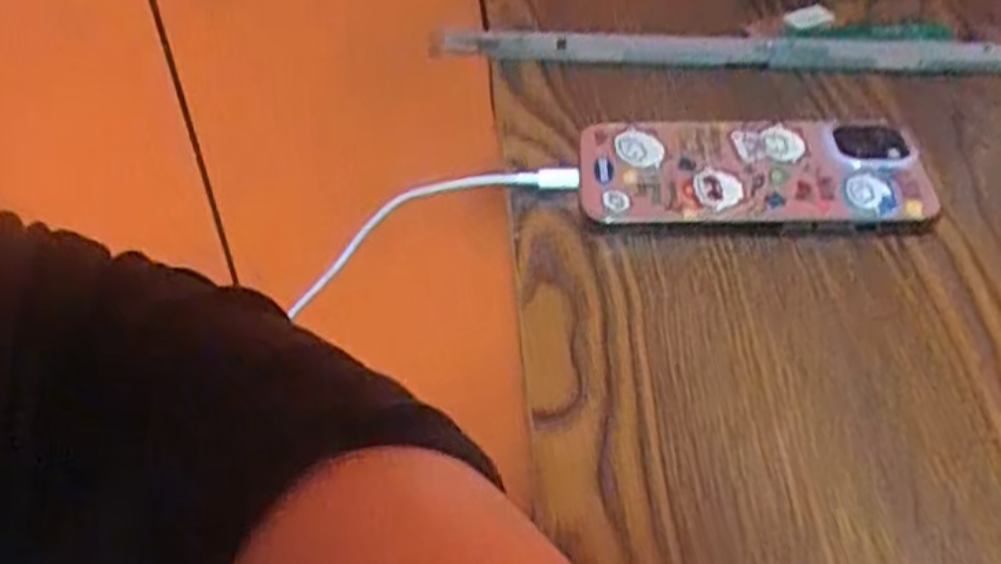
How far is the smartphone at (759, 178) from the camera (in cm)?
39.1
